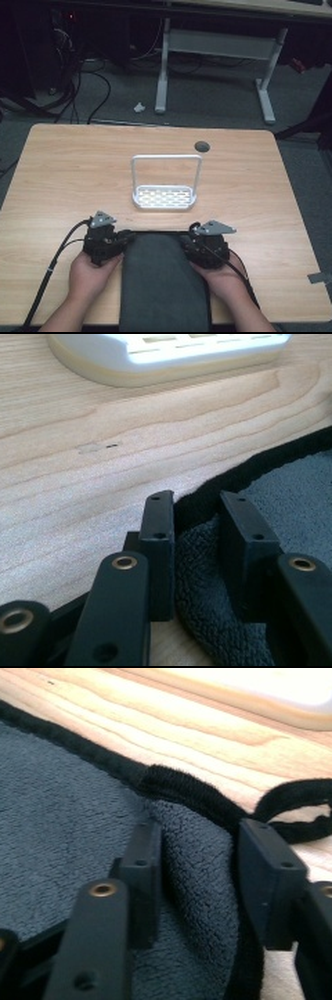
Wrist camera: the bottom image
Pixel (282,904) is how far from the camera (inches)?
The camera is 3 in from pixel (282,904).
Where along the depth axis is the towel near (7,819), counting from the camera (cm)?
Approximately 11 cm.
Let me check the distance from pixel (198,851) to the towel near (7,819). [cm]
Close to 7 cm.
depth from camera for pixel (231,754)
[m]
0.14 m, roughly.
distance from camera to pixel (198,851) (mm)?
That's 92 mm.
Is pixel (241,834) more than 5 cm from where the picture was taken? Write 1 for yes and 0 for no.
1
